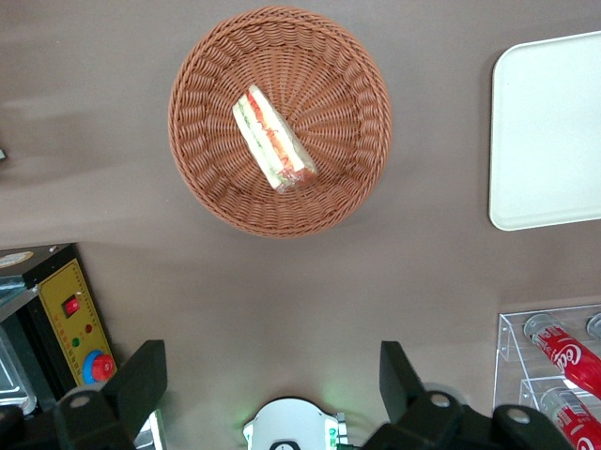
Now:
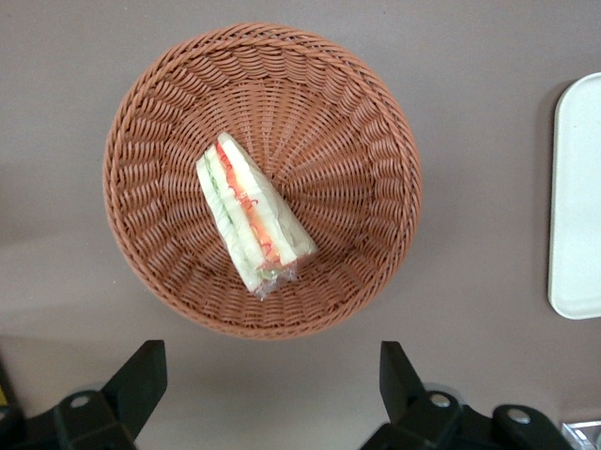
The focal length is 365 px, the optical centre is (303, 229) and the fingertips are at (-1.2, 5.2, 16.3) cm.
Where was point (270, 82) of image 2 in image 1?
[286, 48]
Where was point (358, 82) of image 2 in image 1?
[348, 49]
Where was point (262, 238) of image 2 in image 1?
[281, 154]
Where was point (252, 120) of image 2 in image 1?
[272, 76]
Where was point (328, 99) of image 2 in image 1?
[327, 62]
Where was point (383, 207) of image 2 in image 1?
[366, 142]
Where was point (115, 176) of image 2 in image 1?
[177, 115]
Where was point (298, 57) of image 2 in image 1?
[306, 30]
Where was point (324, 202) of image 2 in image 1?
[323, 138]
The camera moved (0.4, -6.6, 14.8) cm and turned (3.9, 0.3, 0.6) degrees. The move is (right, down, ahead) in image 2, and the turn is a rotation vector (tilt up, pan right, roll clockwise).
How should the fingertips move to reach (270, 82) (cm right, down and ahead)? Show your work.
Same point in image 1: (286, 48)
Lens distortion: small
With the camera's turn undone = (286, 48) rotated by (-3.9, -0.3, -0.6) degrees = (283, 78)
Parallax in x = 283 - 270 = 13 px
Pixels from centre = 283 - 303 = -20 px
Depth = (focal length * move right - pixels from centre * move ahead) / parallax = (365 * 0.4 - (-20) * 14.8) / 13 = (146 - (-296)) / 13 = 442 / 13 = 34.0 cm
Right of the camera: about -3.0 cm
Down from the camera: about -13.9 cm
From the fingertips = (right, down, depth) - fingertips = (-3.0, -13.9, 34.0) - (-1.2, 5.2, 16.3) = (-1.8, -19.1, 17.7) cm
Is that point where the fingertips would close? no
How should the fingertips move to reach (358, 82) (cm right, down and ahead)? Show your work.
Same point in image 1: (348, 49)
Lens distortion: small
With the camera's turn undone = (348, 49) rotated by (-3.9, -0.3, -0.6) degrees = (343, 79)
Parallax in x = 343 - 358 = -15 px
Pixels from centre = 343 - 303 = 40 px
Depth = (focal length * move right - pixels from centre * move ahead) / parallax = (365 * 0.4 - 40 * 14.8) / (-15) = (146 - 592) / (-15) = -446 / (-15) = 29.7 cm
Right of the camera = (x - centre x) * depth / focal length = (358 - 303) * 29.7 / 365 = 4.5 cm
Down from the camera = (y - centre y) * depth / focal length = (82 - 229) * 29.7 / 365 = -12.0 cm
From the fingertips = (right, down, depth) - fingertips = (4.5, -12.0, 29.7) - (-1.2, 5.2, 16.3) = (5.7, -17.2, 13.4) cm
Is that point where the fingertips would close? no
